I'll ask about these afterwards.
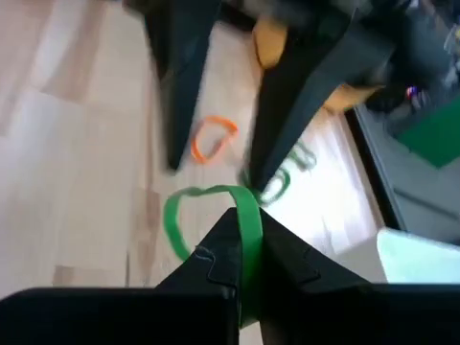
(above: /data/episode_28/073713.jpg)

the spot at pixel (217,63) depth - 39 centimeters
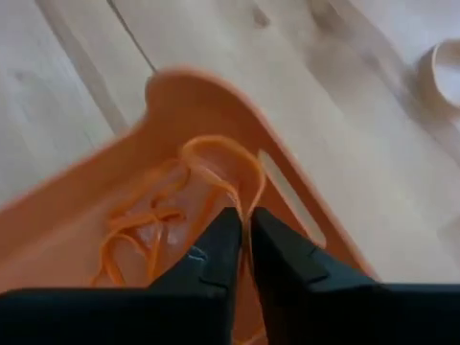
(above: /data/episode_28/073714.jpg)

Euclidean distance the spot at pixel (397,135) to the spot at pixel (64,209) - 21 centimeters
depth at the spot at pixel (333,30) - 22 centimeters
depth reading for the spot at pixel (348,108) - 20 centimeters
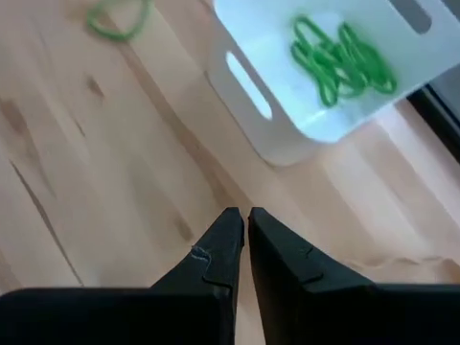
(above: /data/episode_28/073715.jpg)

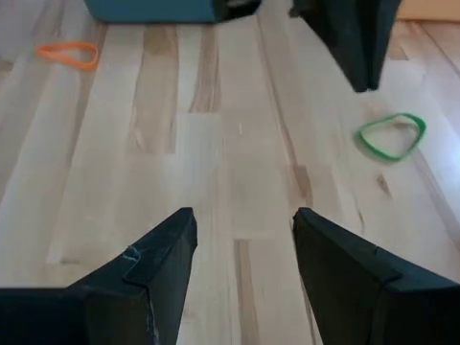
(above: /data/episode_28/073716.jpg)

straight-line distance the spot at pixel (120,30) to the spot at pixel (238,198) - 27 centimeters
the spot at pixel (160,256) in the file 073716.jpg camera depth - 7 centimeters
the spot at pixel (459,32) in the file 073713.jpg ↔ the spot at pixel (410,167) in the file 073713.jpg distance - 140 centimeters
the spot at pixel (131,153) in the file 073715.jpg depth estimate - 25 centimeters
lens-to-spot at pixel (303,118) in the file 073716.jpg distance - 30 centimeters
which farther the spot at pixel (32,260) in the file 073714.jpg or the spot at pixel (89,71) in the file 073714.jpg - the spot at pixel (89,71) in the file 073714.jpg
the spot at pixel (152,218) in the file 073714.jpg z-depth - 18 centimeters
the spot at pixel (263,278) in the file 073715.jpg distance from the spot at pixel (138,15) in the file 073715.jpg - 29 centimeters
